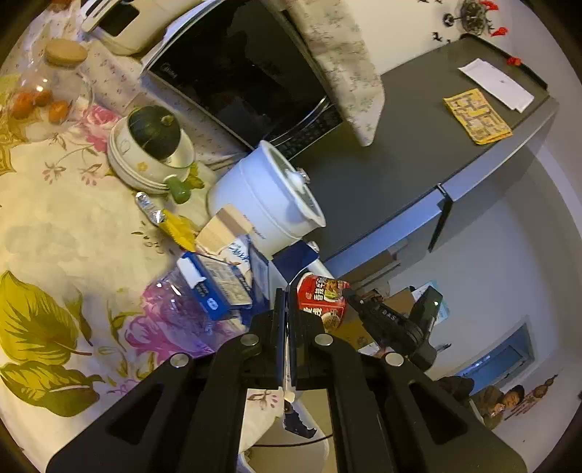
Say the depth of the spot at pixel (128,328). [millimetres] ~188 mm
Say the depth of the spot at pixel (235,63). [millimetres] ~323 mm
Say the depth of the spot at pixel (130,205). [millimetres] ~276 mm
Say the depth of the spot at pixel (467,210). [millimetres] ~667 mm
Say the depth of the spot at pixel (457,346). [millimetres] ~1860 mm
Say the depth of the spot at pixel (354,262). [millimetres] ~620 mm
